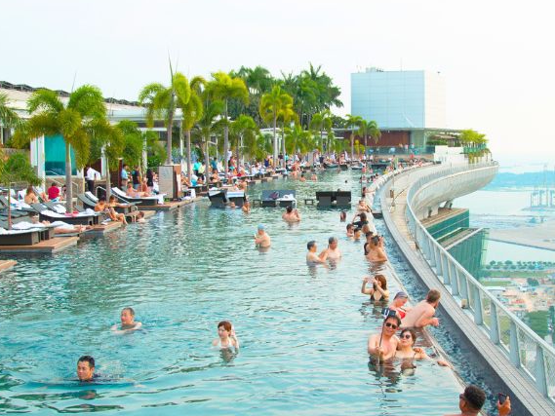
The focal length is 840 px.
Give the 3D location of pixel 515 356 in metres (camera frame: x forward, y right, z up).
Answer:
(8.60, 2.46, -1.53)

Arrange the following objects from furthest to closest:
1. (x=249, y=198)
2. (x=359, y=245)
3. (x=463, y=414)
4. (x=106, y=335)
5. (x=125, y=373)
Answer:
1. (x=249, y=198)
2. (x=359, y=245)
3. (x=106, y=335)
4. (x=125, y=373)
5. (x=463, y=414)

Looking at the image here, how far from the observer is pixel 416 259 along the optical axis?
18.1m

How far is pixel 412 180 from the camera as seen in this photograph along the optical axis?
47890mm

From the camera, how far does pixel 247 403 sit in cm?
874

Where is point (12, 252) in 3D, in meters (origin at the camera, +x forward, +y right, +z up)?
(20.22, -6.25, -1.05)

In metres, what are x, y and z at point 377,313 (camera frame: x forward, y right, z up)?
(13.13, 1.58, -1.65)

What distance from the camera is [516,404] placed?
25.3 ft

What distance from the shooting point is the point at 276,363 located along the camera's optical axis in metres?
10.3

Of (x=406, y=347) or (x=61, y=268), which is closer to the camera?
(x=406, y=347)

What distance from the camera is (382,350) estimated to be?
9964 mm

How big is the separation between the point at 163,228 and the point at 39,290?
11.1 metres

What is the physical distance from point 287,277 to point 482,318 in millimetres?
6459

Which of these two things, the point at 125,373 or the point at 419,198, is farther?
the point at 419,198

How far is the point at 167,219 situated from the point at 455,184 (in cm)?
3956

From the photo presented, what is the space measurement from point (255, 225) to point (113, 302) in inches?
505

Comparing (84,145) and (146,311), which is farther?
(84,145)

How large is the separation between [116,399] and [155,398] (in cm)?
40

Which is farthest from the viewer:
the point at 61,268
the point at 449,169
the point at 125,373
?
the point at 449,169

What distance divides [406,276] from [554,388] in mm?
10113

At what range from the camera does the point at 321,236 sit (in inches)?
948

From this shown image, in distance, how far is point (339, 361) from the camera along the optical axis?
10.3m

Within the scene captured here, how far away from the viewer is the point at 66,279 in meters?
16.7
